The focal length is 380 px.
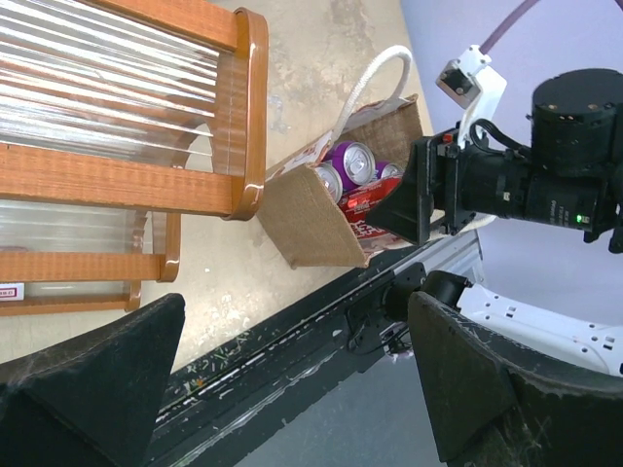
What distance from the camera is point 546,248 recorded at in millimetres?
720

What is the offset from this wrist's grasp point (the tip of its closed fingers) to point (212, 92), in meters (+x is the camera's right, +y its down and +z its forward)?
(-0.044, -0.098, 0.042)

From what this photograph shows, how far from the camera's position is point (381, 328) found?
64.2 centimetres

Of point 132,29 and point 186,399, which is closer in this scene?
point 132,29

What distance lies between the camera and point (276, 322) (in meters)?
0.536

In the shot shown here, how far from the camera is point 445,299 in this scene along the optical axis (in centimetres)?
53.7

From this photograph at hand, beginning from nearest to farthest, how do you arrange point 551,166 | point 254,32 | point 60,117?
1. point 60,117
2. point 254,32
3. point 551,166

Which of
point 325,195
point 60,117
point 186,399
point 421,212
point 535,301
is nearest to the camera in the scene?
point 60,117

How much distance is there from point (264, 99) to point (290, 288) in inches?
15.51

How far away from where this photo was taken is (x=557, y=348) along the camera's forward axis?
17.50 inches

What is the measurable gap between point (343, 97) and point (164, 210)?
0.510 meters

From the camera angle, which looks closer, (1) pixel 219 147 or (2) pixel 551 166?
(1) pixel 219 147

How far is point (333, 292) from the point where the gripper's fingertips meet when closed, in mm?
456

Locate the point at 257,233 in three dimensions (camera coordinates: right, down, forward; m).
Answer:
(-0.081, -0.004, 0.522)

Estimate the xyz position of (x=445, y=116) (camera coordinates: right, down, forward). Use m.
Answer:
(0.263, -0.246, 0.769)

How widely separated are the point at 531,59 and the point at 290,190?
497 millimetres

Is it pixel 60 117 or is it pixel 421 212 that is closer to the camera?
pixel 60 117

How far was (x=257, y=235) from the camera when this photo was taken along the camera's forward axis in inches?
20.54

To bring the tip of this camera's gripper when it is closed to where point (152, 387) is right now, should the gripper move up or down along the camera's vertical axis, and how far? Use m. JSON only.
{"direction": "down", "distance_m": 0.024}

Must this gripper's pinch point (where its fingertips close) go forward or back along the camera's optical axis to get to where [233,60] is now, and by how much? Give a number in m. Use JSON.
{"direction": "forward", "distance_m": 0.041}

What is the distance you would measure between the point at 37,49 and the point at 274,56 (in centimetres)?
43.9

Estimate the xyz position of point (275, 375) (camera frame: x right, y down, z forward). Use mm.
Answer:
(-57, 193, 527)

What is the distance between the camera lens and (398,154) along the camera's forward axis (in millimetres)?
542

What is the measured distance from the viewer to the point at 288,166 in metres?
0.476

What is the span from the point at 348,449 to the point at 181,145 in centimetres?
57.0

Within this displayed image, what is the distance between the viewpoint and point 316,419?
56.1 centimetres

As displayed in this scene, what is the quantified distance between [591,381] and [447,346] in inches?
1.56
